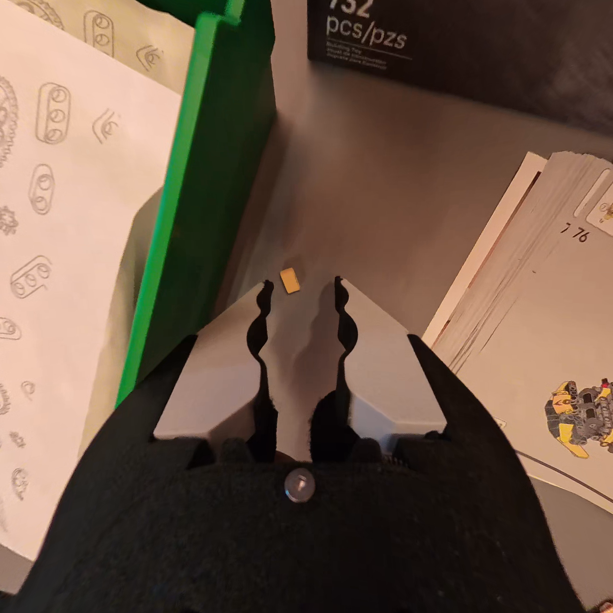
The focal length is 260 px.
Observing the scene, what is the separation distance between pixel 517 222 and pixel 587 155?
0.046 m

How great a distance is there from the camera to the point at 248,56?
0.242 ft

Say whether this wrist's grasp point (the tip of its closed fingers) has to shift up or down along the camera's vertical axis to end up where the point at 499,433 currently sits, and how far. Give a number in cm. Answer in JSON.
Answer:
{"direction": "down", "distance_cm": 4.5}

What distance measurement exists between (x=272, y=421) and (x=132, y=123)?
0.189m

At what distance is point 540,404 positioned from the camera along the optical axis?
182 mm

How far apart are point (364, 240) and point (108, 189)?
5.01 inches

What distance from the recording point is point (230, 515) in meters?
0.046

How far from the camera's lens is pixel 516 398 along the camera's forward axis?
0.597 feet

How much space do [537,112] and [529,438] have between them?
21.1 centimetres

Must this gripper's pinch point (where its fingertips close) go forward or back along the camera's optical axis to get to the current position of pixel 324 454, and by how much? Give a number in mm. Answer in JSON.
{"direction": "forward", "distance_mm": 50}

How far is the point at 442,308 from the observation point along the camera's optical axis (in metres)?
0.168

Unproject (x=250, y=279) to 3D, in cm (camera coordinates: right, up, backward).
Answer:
(-3.7, 1.8, -17.0)

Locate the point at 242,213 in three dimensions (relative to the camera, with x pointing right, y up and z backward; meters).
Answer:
(-0.039, 0.056, -0.155)

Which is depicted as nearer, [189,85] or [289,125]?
[189,85]

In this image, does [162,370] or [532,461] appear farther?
[532,461]

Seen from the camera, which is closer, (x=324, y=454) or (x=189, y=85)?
(x=189, y=85)

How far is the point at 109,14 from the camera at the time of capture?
84mm

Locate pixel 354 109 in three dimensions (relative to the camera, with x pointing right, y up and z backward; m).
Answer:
(0.026, 0.109, -0.142)

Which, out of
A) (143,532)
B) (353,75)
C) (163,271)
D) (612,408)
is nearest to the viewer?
(143,532)

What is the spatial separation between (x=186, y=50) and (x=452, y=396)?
139 millimetres

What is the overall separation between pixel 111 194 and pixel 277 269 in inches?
4.05

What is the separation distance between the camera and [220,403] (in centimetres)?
6.9

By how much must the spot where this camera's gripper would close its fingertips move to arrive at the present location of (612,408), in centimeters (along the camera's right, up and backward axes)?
(21.3, -8.5, -2.6)

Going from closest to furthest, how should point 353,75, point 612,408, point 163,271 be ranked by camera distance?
point 163,271
point 353,75
point 612,408

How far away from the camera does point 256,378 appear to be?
0.249ft

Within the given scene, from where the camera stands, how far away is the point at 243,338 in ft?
0.298

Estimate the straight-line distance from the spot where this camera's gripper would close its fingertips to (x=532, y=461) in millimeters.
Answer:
220
